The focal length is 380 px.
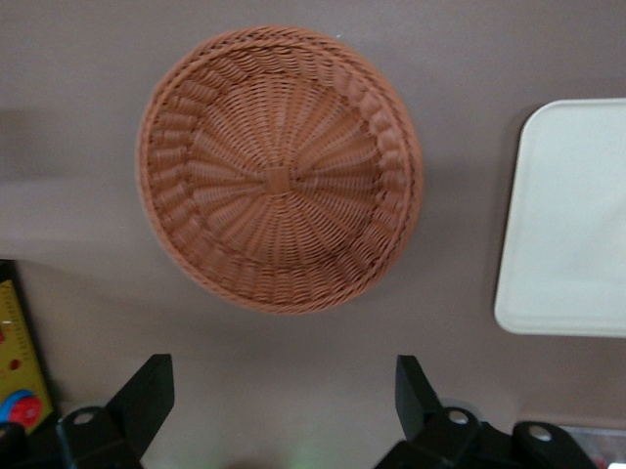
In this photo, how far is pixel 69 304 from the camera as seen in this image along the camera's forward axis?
1.749 feet

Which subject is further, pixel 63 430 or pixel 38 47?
pixel 38 47

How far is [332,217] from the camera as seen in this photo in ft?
1.42

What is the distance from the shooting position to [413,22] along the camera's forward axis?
366mm

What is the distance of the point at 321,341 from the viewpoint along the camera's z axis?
1.665 ft

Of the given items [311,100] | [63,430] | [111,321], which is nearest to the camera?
[63,430]

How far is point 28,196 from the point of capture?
48.1 centimetres

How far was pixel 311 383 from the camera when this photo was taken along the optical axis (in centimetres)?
53.4

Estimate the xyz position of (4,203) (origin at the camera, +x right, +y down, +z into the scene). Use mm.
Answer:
(-403, -46, 488)

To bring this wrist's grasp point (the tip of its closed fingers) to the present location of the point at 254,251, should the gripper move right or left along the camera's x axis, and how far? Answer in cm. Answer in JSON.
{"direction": "left", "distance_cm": 6.1}

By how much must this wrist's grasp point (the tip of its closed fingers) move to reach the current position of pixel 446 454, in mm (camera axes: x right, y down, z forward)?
(42, -3, -77)

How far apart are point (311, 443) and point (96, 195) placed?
0.46 metres

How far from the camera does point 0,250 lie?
1.687ft

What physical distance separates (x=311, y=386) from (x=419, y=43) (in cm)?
44.7

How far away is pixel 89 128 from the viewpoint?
1.446ft

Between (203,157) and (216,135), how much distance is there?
3.1 cm

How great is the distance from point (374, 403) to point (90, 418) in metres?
0.49

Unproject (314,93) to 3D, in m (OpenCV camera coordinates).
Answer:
(-0.001, -0.151, 0.390)

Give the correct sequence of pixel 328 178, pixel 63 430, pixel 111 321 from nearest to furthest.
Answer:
1. pixel 63 430
2. pixel 328 178
3. pixel 111 321

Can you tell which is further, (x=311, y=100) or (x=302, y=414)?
(x=302, y=414)

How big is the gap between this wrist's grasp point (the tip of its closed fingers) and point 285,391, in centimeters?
41.6

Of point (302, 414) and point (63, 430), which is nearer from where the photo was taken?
point (63, 430)

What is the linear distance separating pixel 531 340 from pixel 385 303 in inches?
7.38

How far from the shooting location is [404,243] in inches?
15.17

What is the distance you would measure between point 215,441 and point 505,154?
22.73 inches

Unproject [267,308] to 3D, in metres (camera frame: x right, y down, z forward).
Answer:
(-0.055, 0.078, 0.431)

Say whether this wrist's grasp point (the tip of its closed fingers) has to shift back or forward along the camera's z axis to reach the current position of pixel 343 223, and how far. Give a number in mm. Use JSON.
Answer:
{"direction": "forward", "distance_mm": 270}
